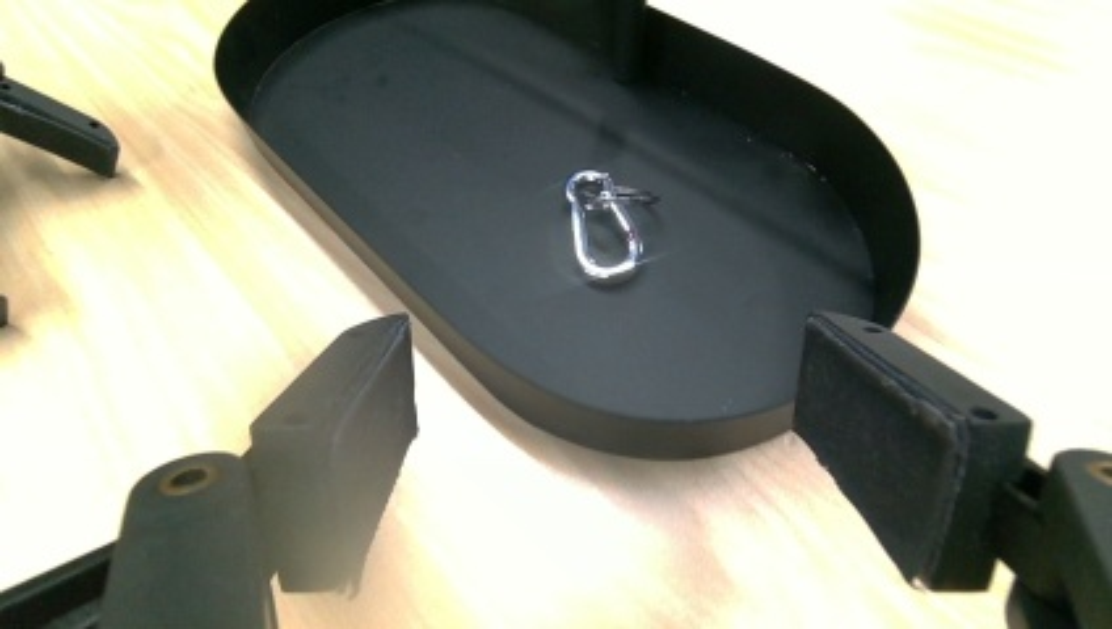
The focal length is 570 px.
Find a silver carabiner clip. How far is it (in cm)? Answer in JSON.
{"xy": [591, 192], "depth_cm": 21.6}
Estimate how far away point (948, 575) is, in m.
0.071
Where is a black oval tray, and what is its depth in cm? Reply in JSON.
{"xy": [426, 111], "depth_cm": 25.1}
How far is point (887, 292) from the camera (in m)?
0.172
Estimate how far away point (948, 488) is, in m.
0.067
